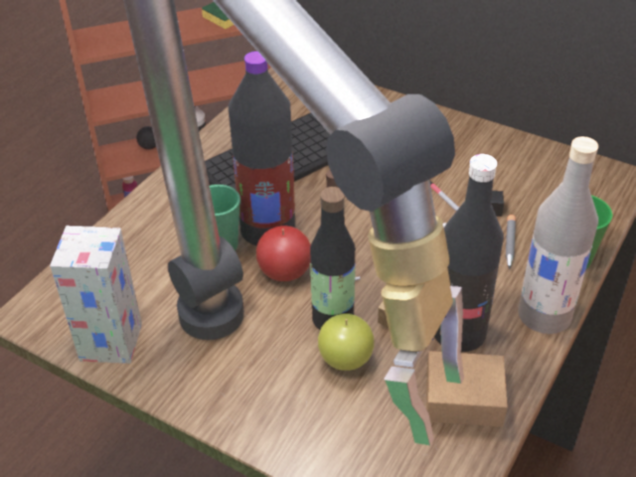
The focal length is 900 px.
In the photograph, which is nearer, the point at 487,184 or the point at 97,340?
the point at 487,184

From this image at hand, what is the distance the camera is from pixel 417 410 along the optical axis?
0.783 metres

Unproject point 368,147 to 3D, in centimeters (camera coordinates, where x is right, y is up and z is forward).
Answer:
(3.8, 6.9, 68.2)

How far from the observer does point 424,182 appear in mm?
724

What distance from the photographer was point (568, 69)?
147.1 cm

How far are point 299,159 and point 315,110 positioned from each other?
2.556ft

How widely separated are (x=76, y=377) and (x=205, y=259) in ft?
0.800

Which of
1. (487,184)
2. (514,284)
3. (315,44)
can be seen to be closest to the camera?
(315,44)

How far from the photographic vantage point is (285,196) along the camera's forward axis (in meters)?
1.335

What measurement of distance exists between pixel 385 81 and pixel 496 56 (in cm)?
23.9

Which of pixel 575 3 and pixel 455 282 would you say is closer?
pixel 455 282

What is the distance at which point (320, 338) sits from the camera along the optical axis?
1.189 m

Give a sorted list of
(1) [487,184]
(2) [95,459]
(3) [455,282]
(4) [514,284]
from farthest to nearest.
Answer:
(2) [95,459]
(4) [514,284]
(3) [455,282]
(1) [487,184]

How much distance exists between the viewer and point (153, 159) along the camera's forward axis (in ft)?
8.370

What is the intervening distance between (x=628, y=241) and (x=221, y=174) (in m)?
0.741

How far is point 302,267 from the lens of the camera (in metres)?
1.300

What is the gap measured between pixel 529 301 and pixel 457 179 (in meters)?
0.328

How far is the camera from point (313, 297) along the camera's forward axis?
1.232 m

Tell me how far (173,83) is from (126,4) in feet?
0.333

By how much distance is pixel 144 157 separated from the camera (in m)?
2.558

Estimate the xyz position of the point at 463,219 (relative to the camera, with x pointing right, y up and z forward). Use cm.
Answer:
(17.8, 2.4, 109.6)

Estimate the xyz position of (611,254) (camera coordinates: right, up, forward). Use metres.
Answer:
(0.446, -0.025, 1.365)

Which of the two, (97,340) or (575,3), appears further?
(575,3)
